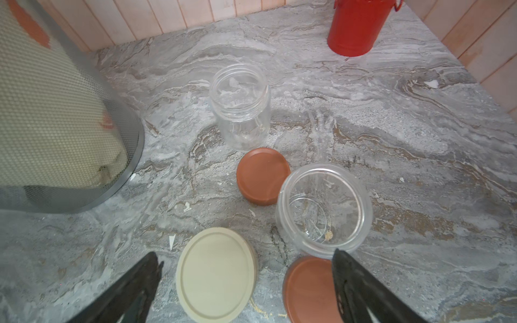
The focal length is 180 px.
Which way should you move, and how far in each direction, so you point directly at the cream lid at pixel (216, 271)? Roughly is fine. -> Move 1 inch to the left and 3 inches down to align with the cream lid at pixel (216, 271).
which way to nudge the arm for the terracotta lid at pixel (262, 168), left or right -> Right, that's it.
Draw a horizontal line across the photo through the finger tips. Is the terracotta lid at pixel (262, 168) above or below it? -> The terracotta lid at pixel (262, 168) appears above the finger tips in the photo.
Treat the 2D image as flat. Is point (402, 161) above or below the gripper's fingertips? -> In the 2D image, point (402, 161) is above the gripper's fingertips.
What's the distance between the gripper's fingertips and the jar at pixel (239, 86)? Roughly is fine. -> approx 8 inches
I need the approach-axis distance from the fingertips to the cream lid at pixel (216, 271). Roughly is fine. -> The cream lid at pixel (216, 271) is 2 inches ahead.
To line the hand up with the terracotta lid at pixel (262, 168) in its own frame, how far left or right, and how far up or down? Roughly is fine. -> To center the terracotta lid at pixel (262, 168) on the tool axis, the gripper moves 1 inch right and 2 inches down.
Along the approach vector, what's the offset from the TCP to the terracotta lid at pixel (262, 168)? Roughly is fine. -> The terracotta lid at pixel (262, 168) is 7 inches ahead.
